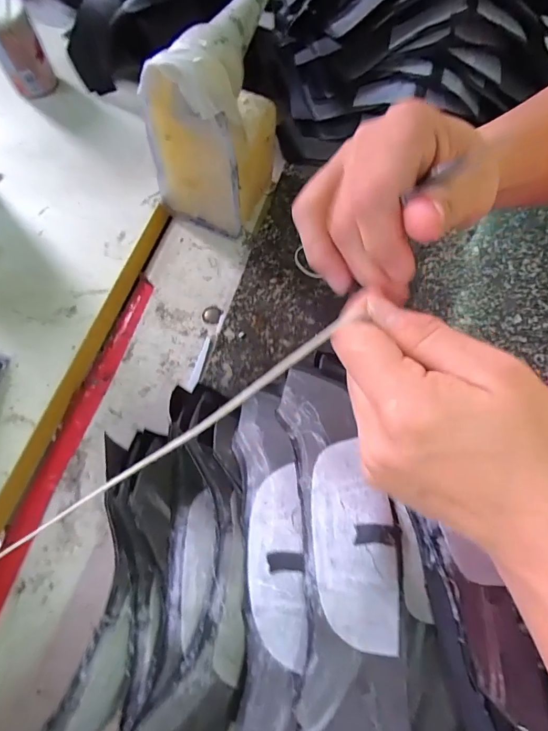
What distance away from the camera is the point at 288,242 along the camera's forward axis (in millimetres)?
509

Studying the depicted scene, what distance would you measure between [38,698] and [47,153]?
0.620 m

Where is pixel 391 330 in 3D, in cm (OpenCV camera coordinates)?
(4.5, -1.4, 15.5)

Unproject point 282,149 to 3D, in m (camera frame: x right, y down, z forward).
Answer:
(0.012, -0.300, 0.558)

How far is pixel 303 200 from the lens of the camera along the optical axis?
0.614 ft

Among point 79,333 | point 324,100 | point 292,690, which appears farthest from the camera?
point 324,100

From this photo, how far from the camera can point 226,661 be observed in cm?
30.6

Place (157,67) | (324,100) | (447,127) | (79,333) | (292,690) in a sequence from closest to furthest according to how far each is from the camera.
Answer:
1. (447,127)
2. (292,690)
3. (157,67)
4. (79,333)
5. (324,100)

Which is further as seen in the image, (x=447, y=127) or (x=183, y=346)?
(x=183, y=346)

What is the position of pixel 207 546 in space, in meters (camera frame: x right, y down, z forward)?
(-0.054, 0.147, 0.334)

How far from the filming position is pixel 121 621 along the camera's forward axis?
1.018 ft

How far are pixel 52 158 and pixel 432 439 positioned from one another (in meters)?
0.627

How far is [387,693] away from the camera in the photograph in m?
0.290

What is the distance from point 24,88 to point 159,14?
0.794 ft

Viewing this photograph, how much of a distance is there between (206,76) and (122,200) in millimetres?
223

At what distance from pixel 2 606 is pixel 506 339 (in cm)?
59.5

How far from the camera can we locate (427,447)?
133mm

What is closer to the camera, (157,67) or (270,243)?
(157,67)

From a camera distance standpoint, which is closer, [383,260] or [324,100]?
[383,260]

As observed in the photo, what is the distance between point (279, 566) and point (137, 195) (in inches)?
18.53

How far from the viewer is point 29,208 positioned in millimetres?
522

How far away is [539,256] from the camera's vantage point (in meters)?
0.508

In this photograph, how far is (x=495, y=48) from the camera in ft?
1.386
